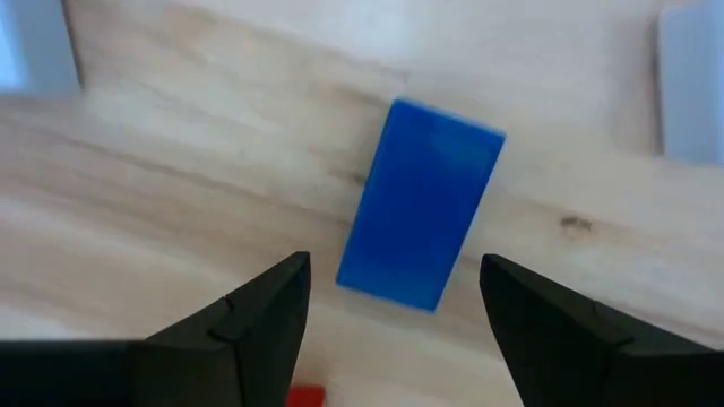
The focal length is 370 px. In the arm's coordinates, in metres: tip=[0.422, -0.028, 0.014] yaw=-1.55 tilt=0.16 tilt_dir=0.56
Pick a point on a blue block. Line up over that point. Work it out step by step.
Blue block: at (419, 204)
Where the gripper would land: (397, 256)
Offset right in the picture ≈ 0.006 m
Offset up in the picture ≈ 0.017 m
Picture right, in the arm's axes = (cos(yaw), sin(yaw)) = (cos(-1.55), sin(-1.55)) = (0.021, -1.000)
Picture up, in the arm's axes = (-sin(yaw), cos(yaw)) = (1.000, 0.021)
Move = offset right × picture right + offset up × picture up = 0.006 × (0.021, -1.000) + 0.017 × (1.000, 0.021) = (0.017, -0.006) m
Goal = tip + move = (0.422, -0.028) + (0.017, -0.006) = (0.439, -0.034) m
Length of the move = √(0.017² + (-0.006)²) = 0.018 m
Lined up before the move (within 0.02 m)? 0.018 < 0.02, so yes
